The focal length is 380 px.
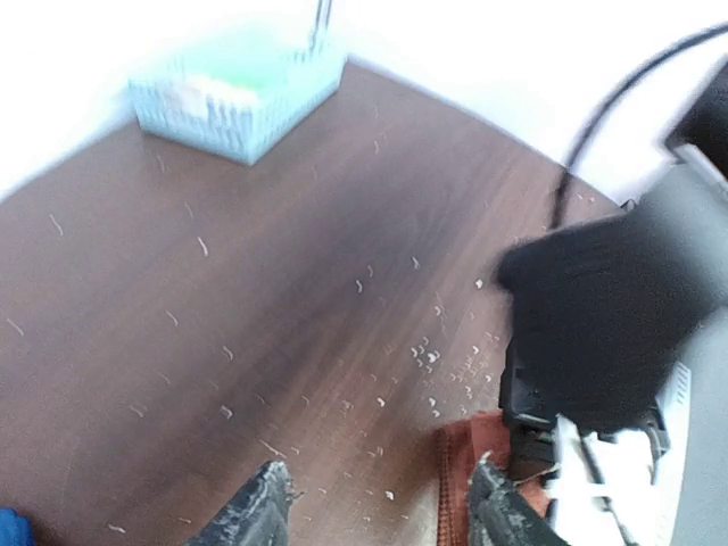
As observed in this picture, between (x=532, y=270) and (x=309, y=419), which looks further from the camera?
(x=309, y=419)

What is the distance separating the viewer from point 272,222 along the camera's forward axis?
0.368 meters

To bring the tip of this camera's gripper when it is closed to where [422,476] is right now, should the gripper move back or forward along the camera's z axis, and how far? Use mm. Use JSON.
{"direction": "forward", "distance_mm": 165}

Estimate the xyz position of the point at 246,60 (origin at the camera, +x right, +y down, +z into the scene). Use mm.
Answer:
(-224, -394, 572)

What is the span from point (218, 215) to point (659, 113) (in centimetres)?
67.1

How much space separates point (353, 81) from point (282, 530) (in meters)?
0.658

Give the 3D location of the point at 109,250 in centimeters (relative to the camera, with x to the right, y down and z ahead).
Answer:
(-25.1, -3.2, 30.4)

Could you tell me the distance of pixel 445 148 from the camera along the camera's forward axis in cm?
52.5

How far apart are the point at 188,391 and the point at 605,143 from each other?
0.705 meters

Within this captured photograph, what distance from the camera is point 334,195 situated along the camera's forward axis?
1.349ft

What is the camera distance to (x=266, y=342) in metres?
0.294

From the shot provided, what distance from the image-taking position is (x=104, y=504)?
0.619 feet

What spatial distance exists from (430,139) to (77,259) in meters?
0.476

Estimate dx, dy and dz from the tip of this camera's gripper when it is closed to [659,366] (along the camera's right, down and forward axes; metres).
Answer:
(0.068, -0.033, -0.020)

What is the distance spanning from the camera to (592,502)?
12.8 centimetres

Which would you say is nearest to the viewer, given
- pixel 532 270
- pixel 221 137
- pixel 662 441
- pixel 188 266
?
pixel 532 270

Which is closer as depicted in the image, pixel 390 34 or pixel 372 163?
pixel 372 163

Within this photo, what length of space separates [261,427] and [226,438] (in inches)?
1.04

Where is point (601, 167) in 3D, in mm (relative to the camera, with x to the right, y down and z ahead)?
(412, -211, 588)

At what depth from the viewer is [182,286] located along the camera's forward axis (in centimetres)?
30.4

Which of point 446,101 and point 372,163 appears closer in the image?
point 372,163

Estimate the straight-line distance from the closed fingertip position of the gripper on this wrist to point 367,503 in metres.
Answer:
0.177

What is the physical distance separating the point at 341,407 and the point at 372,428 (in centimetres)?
2.8

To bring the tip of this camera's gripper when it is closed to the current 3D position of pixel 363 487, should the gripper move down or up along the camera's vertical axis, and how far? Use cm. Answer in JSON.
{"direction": "down", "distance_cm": 9.0}

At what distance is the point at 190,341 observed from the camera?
10.92 inches

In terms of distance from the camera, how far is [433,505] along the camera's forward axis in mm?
246

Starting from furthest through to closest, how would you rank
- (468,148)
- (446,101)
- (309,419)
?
(446,101) → (468,148) → (309,419)
